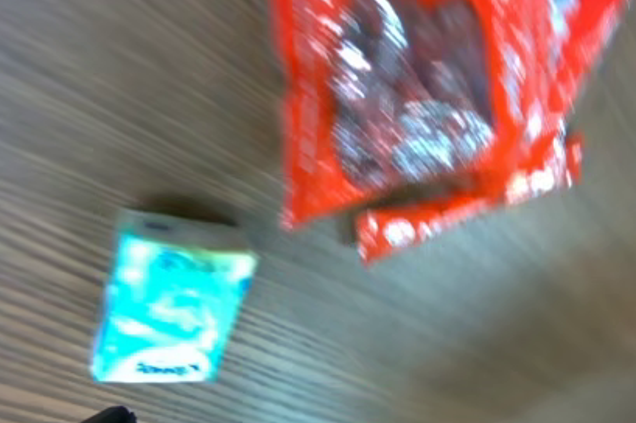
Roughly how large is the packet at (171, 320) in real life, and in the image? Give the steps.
Physical size ≈ 7.4 cm
Edge pixels: (160, 381), (191, 221)
Size in pixels = sqrt((191 - 160)^2 + (381 - 221)^2) = 163 px
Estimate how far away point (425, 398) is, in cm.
38.4
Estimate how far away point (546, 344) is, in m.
0.429
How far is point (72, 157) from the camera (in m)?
0.187
